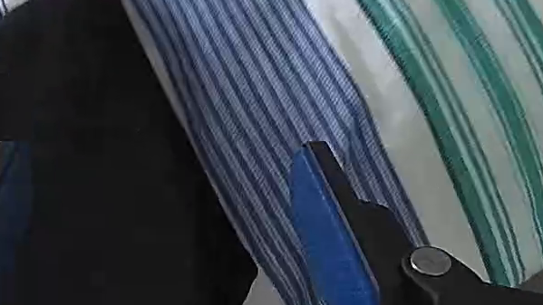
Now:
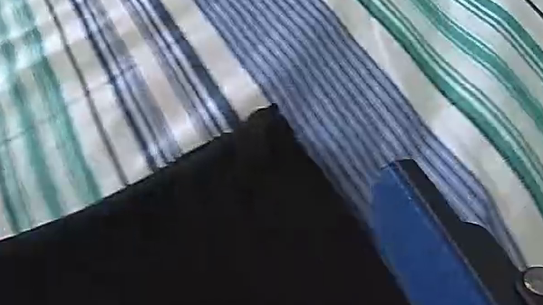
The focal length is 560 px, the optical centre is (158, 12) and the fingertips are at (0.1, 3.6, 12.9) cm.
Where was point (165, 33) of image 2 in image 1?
out of view
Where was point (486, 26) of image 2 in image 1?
out of view
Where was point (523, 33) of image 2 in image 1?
out of view
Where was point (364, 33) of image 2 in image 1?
out of view
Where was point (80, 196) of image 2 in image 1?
out of view
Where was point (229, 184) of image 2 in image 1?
[53, 48]
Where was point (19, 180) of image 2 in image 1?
out of view
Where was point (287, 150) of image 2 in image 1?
[111, 9]
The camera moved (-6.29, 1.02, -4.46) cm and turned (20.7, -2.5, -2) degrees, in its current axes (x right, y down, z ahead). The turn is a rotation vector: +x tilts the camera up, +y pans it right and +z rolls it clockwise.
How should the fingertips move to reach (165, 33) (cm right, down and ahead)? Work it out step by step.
Same point in image 1: out of view, so can't triangulate
Estimated depth ≈ 31.4 cm
Right of the camera = (x − centre x) × depth / focal length = (165 − 158) × 31.4 / 560 = 0.4 cm
Down from the camera = (y − centre y) × depth / focal length = (33 − 12) × 31.4 / 560 = 1.2 cm
From the fingertips = (right, down, depth) − fingertips = (0.4, 1.2, 31.4) − (0.1, 3.6, 12.9) = (0.3, -2.4, 18.5) cm
If I closed now, would that point be between the fingertips? no
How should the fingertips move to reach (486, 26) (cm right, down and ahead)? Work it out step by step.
Same point in image 1: out of view, so can't triangulate
Estimated depth ≈ 22.9 cm
Right of the camera ≈ 15.3 cm
Down from the camera ≈ 0.7 cm
From the fingertips = (right, down, depth) − fingertips = (15.3, 0.7, 22.9) − (0.1, 3.6, 12.9) = (15.2, -2.9, 10.0) cm
If I closed now, would that point be between the fingertips? no
